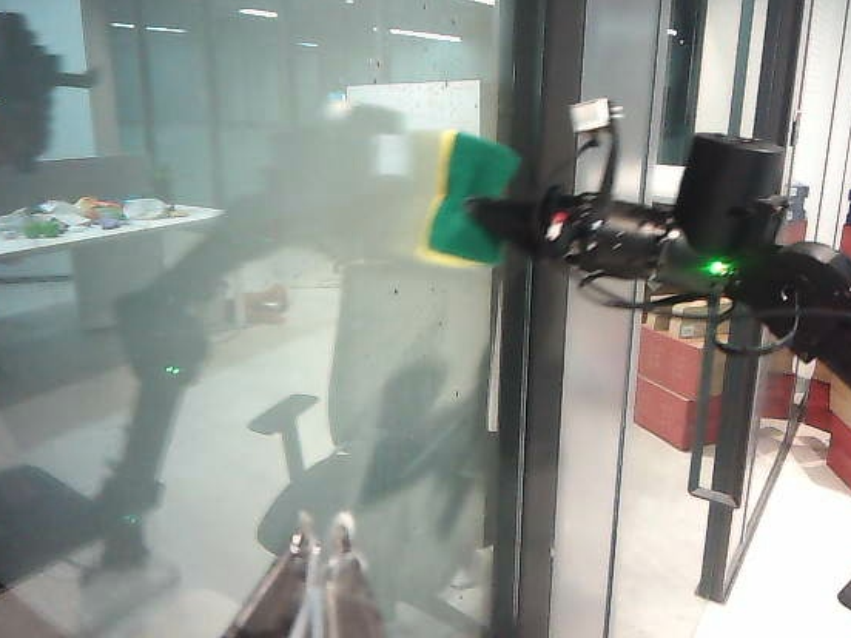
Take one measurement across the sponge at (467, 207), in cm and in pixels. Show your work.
True size ≈ 10.8 cm
Edge pixels: (456, 263), (482, 139)
Size in the image = √((482 - 456)² + (263 - 139)²) = 127 px
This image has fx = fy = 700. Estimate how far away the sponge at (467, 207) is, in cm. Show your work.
Depth = focal length · true size / size in the image = 700 · 10.8 / 127 = 59.5 cm
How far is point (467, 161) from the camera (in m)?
0.59
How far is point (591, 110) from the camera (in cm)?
53.3
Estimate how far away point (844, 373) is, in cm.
45.5
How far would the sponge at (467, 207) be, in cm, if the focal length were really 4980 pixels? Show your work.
Depth = focal length · true size / size in the image = 4980 · 10.8 / 127 = 423.5 cm
